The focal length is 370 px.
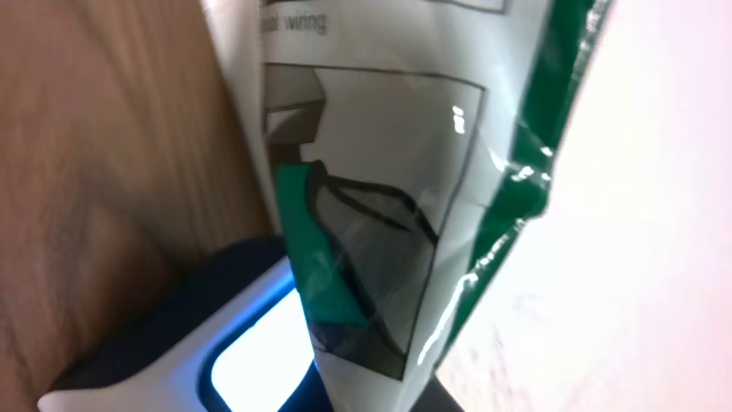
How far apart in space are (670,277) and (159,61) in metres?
0.282

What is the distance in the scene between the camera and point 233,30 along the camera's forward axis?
0.762 feet

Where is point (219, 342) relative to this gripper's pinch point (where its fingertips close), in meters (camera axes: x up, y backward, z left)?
(-0.017, -0.044, 0.054)

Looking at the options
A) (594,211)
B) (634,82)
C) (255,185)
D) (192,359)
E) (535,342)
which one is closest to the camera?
(192,359)

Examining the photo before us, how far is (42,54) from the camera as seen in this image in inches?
6.10

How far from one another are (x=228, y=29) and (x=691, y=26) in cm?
23.4

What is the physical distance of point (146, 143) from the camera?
0.628 feet

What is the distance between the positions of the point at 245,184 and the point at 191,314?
11.3 centimetres

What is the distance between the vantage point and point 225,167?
0.772 ft

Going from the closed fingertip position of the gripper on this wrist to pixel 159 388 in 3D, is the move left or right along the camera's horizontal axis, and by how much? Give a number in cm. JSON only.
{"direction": "left", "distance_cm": 7.0}

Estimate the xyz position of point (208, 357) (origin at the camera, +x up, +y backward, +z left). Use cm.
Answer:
(-5.7, -13.6, 5.7)

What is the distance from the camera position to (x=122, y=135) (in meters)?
0.181

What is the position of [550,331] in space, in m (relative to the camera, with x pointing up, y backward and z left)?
(-0.071, -0.208, -0.106)

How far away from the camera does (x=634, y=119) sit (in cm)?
15.9

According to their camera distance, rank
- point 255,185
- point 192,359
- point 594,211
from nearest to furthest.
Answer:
point 192,359, point 594,211, point 255,185

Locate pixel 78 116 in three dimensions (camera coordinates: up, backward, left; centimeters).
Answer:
(4.0, -16.5, 12.7)

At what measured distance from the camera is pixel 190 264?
20.7cm

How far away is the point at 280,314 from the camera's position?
0.160 meters

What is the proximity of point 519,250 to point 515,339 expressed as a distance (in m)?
0.059

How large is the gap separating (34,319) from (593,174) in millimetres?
247

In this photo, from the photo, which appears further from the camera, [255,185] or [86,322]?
[255,185]

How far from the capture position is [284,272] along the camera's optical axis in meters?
0.160

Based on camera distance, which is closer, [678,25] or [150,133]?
[678,25]

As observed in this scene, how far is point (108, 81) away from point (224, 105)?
0.071 meters

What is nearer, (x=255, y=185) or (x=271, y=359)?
(x=271, y=359)

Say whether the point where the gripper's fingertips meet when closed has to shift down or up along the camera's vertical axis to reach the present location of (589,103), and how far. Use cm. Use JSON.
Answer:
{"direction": "up", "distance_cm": 8.0}

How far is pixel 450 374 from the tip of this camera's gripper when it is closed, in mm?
185
